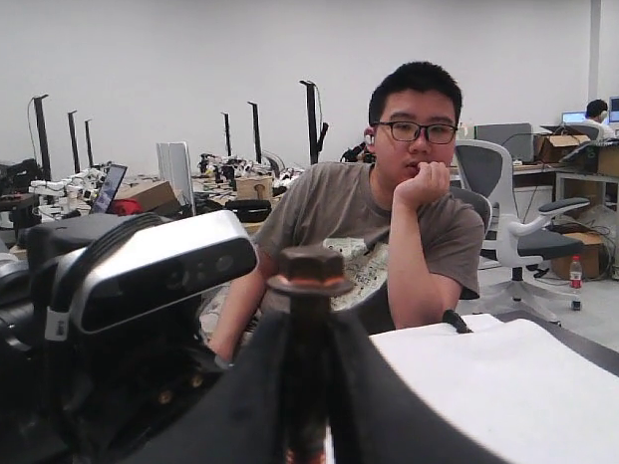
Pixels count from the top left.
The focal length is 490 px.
Of the point at (24, 143) and the point at (517, 78), nearest the camera position is the point at (24, 143).
The estimated depth of the point at (431, 270) from the camera is three feet.
Going straight from the point at (5, 213) to the point at (33, 14) covers seven feet.
Measured from the camera, the point at (5, 213) is eight feet away.
Comparing the point at (226, 91) and the point at (130, 417), the more distant object is the point at (226, 91).
The segment joining the point at (431, 270) and the point at (226, 91) has a length of twelve feet.
